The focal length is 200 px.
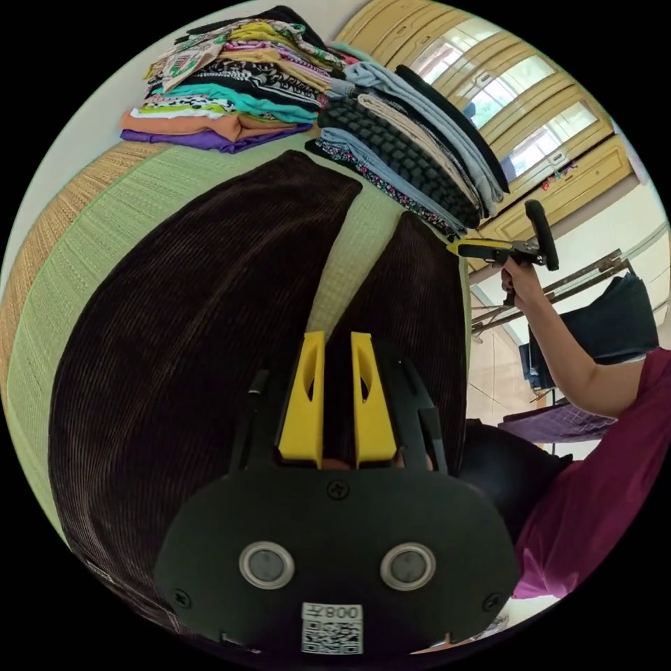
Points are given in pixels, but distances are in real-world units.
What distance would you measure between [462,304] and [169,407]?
1.499 ft

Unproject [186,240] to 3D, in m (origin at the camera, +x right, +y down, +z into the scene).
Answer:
(-0.170, -0.114, 0.165)

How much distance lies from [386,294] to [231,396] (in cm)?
22.1

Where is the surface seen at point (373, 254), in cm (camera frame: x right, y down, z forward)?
(5.7, -13.7, 28.8)

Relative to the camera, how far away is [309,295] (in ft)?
0.71

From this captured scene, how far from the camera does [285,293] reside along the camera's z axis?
20.0 cm

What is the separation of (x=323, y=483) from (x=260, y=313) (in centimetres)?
16.7

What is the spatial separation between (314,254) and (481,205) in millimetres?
426

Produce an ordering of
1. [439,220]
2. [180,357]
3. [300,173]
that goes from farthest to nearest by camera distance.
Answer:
[439,220], [300,173], [180,357]

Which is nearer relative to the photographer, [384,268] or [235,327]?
[235,327]

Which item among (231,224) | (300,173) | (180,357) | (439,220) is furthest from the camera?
(439,220)

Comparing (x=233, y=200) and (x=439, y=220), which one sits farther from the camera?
(x=439, y=220)

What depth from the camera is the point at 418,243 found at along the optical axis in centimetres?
33.2

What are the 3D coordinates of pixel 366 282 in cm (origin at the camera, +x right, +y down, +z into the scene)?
(3.9, -7.8, 25.3)

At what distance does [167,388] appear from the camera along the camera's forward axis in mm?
130

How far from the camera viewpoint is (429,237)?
0.36 metres

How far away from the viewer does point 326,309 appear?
0.744 ft

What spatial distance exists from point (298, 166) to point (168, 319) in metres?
0.34

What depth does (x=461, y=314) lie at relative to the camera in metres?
0.32

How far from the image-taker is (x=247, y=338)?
17.3 centimetres

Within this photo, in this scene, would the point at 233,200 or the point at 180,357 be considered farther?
the point at 233,200

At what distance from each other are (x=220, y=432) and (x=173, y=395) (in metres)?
0.05

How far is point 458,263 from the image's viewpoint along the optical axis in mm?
378
